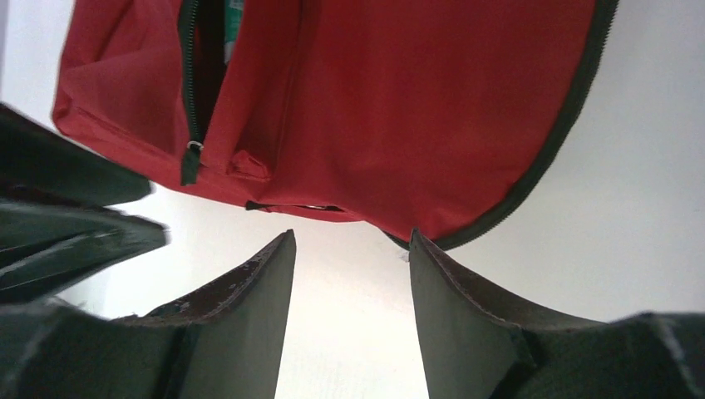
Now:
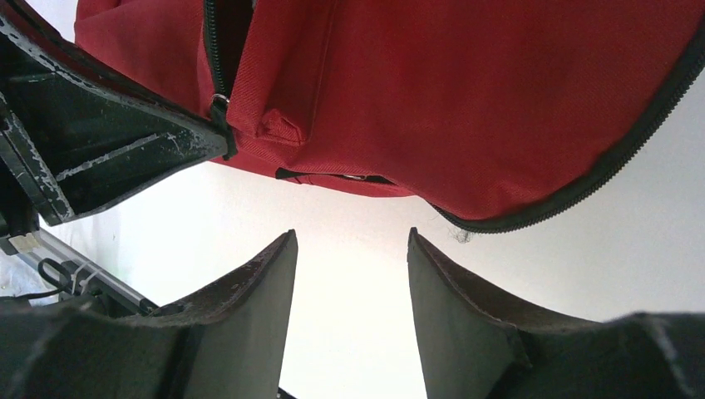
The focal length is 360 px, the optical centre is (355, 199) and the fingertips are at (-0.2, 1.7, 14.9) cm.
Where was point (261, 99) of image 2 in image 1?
[231, 142]
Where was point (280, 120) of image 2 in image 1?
[248, 159]
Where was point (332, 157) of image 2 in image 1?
[294, 191]
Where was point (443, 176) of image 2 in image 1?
[387, 203]
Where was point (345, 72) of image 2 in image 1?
[305, 117]
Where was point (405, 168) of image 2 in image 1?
[356, 199]
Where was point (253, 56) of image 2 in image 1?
[225, 106]
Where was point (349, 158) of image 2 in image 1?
[309, 191]
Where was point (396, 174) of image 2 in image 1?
[350, 204]
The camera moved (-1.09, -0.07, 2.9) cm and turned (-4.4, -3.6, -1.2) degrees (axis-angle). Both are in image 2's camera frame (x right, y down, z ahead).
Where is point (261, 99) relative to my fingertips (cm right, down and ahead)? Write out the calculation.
In image 1: (231, 142)
Lens distortion: small, but the shift is too small to rely on once the turn is undone
Estimated depth ≈ 17.5 cm
Right of the camera = (x − centre x) × depth ÷ focal length = (261 − 355) × 17.5 ÷ 360 = -4.6 cm
Down from the camera = (y − centre y) × depth ÷ focal length = (99 − 199) × 17.5 ÷ 360 = -4.9 cm
Offset = (right, down, depth) − fingertips = (-4.6, -4.9, 17.5) − (-0.2, 1.7, 14.9) = (-4.4, -6.6, 2.6) cm
Between the fingers? no
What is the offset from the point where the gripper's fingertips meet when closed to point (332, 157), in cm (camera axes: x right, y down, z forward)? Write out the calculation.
In image 1: (294, 191)
Lens distortion: small
Corrected for the turn = (294, 191) rotated by (4.4, 3.6, 1.2) degrees = (317, 162)
Shift in x = 317 − 332 = -15 px
Pixels from centre = 317 − 355 = -38 px
Depth = (focal length × move right − pixels from centre × move ahead) ÷ shift = (360 × (-1.09) − (-38) × 2.9) ÷ (-15) = (-392.4 − (-110.2)) ÷ (-15) = -282.2 ÷ (-15) = 18.8 cm
Right of the camera = (x − centre x) × depth ÷ focal length = (332 − 355) × 18.8 ÷ 360 = -1.2 cm
Down from the camera = (y − centre y) × depth ÷ focal length = (157 − 199) × 18.8 ÷ 360 = -2.2 cm
Offset = (right, down, depth) − fingertips = (-1.2, -2.2, 18.8) − (-0.2, 1.7, 14.9) = (-1.0, -3.9, 3.9) cm
Between the fingers? no
